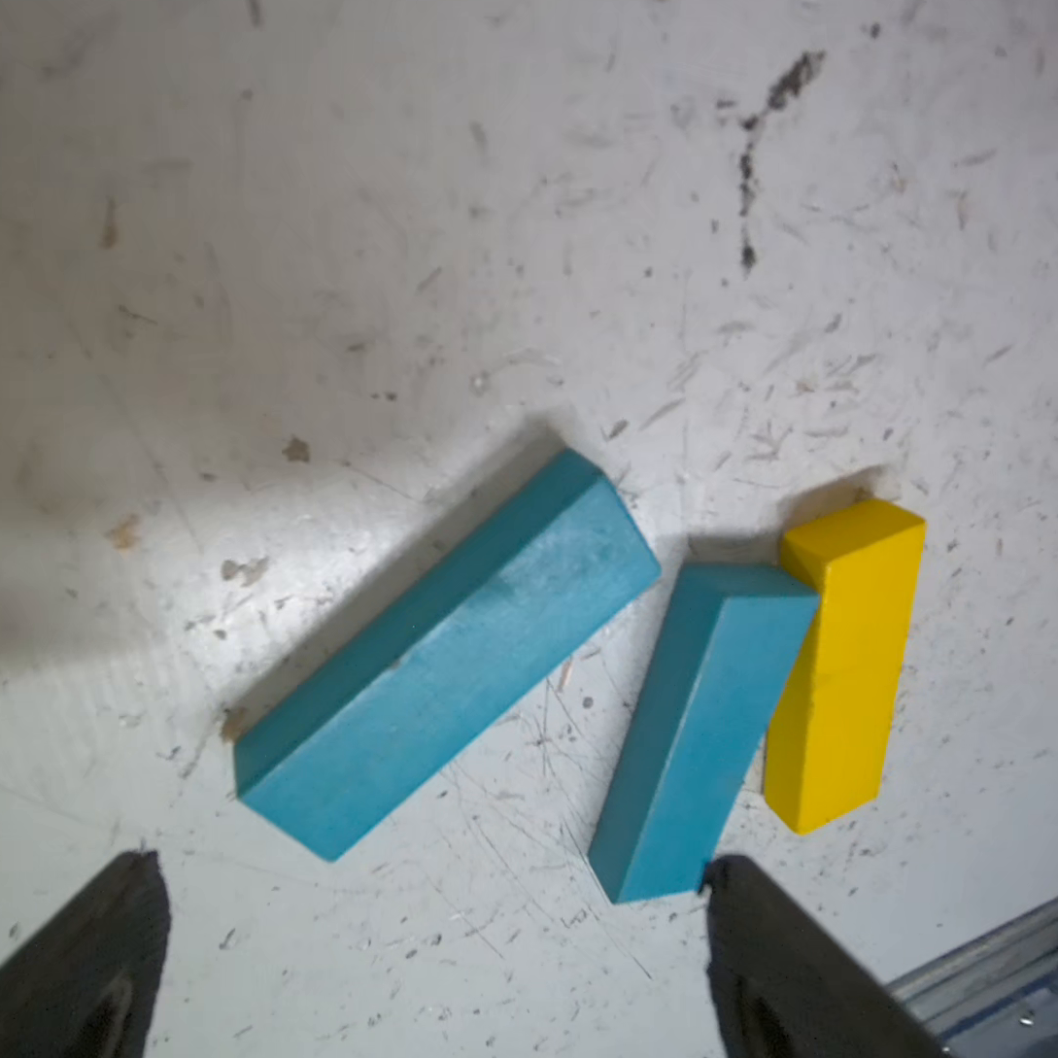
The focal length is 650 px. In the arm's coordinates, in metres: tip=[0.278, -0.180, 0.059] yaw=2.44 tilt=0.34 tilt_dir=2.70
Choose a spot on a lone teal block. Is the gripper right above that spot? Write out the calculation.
Lone teal block: at (444, 655)
Spot straight below the gripper: (374, 723)
Gap right in the image ≈ 0.014 m
Gap up in the image ≈ 0.012 m
Image right, in the arm's axes = (cos(yaw), sin(yaw)) = (cos(2.44), sin(2.44)) = (-0.764, 0.645)
Image up, in the arm's axes = (-sin(yaw), cos(yaw)) = (-0.645, -0.764)
Move = gap right × image right + gap up × image up = 0.014 × (-0.764, 0.645) + 0.012 × (-0.645, -0.764) = (-0.018, 0.000) m
New position = tip + move = (0.278, -0.180) + (-0.018, 0.000) = (0.260, -0.180) m
Distance to move = √((-0.018)² + 0.000²) = 0.018 m
Lined up (within 0.02 m)? 0.018 < 0.02, so yes
